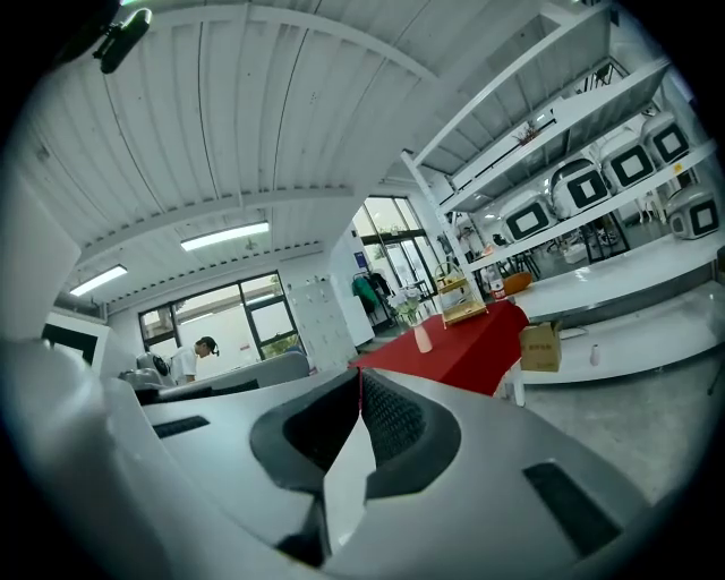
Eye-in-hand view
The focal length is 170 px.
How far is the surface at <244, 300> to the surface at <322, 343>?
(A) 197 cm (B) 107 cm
(A)

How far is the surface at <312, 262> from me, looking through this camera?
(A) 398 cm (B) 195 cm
(A)

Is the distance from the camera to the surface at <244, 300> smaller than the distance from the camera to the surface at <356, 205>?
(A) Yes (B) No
(B)

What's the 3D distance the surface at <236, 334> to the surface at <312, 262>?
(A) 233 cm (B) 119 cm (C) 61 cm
(A)

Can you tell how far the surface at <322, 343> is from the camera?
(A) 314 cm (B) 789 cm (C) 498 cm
(A)

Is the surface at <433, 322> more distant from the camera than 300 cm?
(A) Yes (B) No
(B)

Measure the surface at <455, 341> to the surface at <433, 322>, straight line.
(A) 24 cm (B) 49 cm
(B)

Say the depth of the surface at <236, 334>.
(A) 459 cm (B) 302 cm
(B)

